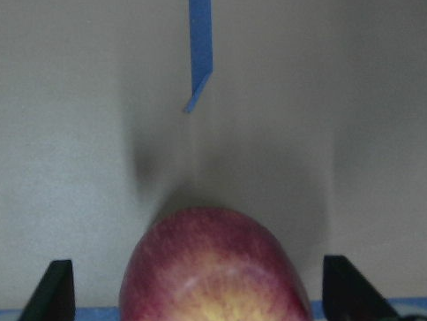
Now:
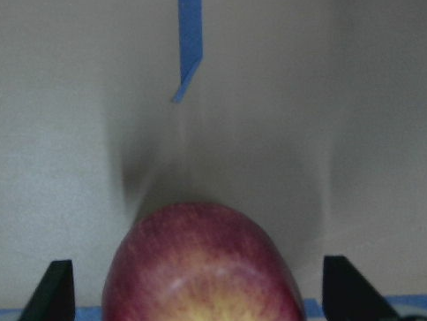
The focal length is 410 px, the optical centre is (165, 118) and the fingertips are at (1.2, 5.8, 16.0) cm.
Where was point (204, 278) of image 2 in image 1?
[216, 277]
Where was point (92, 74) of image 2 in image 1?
[108, 86]
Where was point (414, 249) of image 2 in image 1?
[417, 253]
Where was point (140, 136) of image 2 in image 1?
[154, 145]
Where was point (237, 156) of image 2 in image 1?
[246, 163]
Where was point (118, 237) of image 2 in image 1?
[133, 240]
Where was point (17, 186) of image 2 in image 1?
[38, 191]
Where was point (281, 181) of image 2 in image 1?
[288, 187]
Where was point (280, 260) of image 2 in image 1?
[288, 262]
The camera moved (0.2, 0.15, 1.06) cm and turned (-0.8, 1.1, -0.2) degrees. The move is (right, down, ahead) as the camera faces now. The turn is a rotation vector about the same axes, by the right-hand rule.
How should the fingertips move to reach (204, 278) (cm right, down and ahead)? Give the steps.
Match in image 1: (216, 277)
Lens distortion: small
Without the rotation = (216, 277) rotated by (0.8, -1.1, 0.2) degrees = (207, 270)
Disparity in y = 270 - 278 = -8 px, too small to triangulate
Depth by eye ~ 12.8 cm
Right of the camera = (x - centre x) * depth / focal length = (204 - 165) * 12.8 / 410 = 1.2 cm
Down from the camera = (y - centre y) * depth / focal length = (278 - 118) * 12.8 / 410 = 5.0 cm
From the fingertips = (right, down, depth) - fingertips = (1.2, 5.0, 12.8) - (1.2, 5.8, 16.0) = (0.0, -0.8, -3.2) cm
Is that point where the fingertips would close? maybe
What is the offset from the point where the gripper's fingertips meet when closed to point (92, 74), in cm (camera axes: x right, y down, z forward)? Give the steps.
Match in image 1: (108, 86)
Lens distortion: small
Without the rotation = (108, 86) rotated by (0.8, -1.1, 0.2) degrees = (100, 80)
Disparity in x = 100 - 92 = 8 px, too small to triangulate
Depth by eye ~ 17.9 cm
Right of the camera = (x - centre x) * depth / focal length = (92 - 165) * 17.9 / 410 = -3.2 cm
Down from the camera = (y - centre y) * depth / focal length = (74 - 118) * 17.9 / 410 = -1.9 cm
From the fingertips = (right, down, depth) - fingertips = (-3.2, -1.9, 17.9) - (1.2, 5.8, 16.0) = (-4.4, -7.7, 1.9) cm
Is that point where the fingertips would close? no
